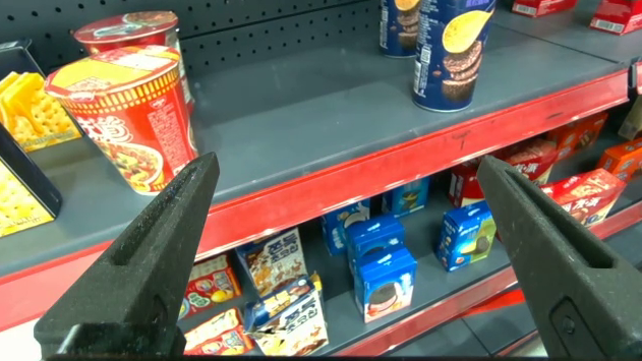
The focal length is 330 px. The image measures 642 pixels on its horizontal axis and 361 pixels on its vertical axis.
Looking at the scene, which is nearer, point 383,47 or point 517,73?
point 517,73

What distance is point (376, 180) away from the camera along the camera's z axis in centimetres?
32.3

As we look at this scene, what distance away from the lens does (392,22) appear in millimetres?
451

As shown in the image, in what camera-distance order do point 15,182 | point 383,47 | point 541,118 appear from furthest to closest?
point 383,47 → point 541,118 → point 15,182

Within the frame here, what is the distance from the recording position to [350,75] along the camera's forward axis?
0.44m

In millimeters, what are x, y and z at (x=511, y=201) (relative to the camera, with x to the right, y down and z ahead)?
(60, 7, 104)

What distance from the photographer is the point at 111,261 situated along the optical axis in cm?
7.6

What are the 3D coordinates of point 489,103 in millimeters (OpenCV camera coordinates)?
(177, -81, 345)

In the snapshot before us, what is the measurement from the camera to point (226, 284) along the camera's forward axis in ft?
2.02

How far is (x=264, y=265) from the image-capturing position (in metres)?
0.58

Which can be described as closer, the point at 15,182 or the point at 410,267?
the point at 15,182

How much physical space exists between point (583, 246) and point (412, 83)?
0.35 m

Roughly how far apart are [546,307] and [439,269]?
0.61m

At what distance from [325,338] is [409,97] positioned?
0.41m

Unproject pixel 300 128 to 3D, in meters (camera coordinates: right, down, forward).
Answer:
(-0.021, -0.054, 0.348)

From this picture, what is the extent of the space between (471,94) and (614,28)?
0.31 metres

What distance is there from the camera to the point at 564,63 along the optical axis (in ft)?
1.29

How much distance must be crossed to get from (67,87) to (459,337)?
100.2 centimetres

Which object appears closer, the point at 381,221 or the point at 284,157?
the point at 284,157

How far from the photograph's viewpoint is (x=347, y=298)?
624mm

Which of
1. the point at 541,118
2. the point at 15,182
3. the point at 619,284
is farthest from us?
the point at 541,118

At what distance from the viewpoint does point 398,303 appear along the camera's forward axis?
58.3 centimetres
